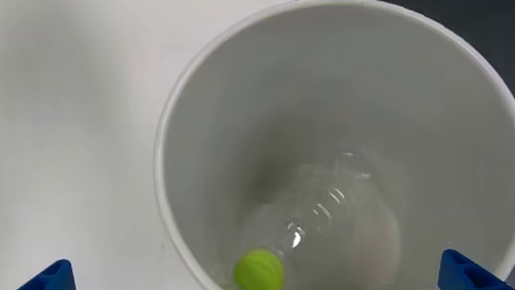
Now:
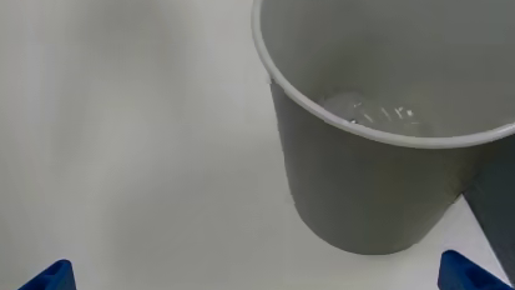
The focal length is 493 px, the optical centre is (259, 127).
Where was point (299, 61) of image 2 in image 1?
[230, 145]
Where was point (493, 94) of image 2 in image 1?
[446, 176]
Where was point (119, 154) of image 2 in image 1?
[52, 227]
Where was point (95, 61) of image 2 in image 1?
[15, 111]
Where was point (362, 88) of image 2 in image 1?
[308, 140]
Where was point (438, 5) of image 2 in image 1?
[382, 75]
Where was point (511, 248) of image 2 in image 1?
hidden
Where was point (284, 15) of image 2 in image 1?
[201, 122]
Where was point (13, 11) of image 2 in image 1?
out of view
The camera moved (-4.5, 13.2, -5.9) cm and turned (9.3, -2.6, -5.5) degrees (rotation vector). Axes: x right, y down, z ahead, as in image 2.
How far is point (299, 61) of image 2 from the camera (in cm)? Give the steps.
In image 1: (230, 145)
Lens distortion: small
Corrected for the turn = (230, 145) rotated by (-9.3, 2.6, 5.5) degrees = (247, 224)
Shift in y = 224 − 61 = 163 px
Pixels from centre = 224 − 127 = 97 px
Depth = (focal length × move down − pixels from centre × move ahead) / shift = (493 × 13.2 − 97 × (-5.9)) / 163 = (6507.6 − (-572.3)) / 163 = 7079.9 / 163 = 43.4 cm
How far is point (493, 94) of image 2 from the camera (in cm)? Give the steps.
In image 1: (446, 176)
Lens distortion: small
Corrected for the turn = (446, 176) rotated by (-9.3, 2.6, 5.5) degrees = (469, 281)
Shift in y = 281 − 94 = 187 px
Pixels from centre = 281 − 127 = 154 px
Depth = (focal length × move down − pixels from centre × move ahead) / shift = (493 × 13.2 − 154 × (-5.9)) / 187 = (6507.6 − (-908.6)) / 187 = 7416.2 / 187 = 39.7 cm
